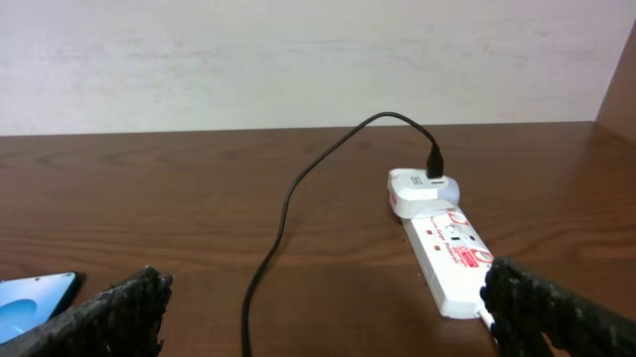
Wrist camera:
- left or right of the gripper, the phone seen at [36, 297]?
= left
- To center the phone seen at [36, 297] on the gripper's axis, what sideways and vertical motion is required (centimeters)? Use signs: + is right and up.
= [-25.0, -14.5]
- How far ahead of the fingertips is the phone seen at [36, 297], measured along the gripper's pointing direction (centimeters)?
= 14.2
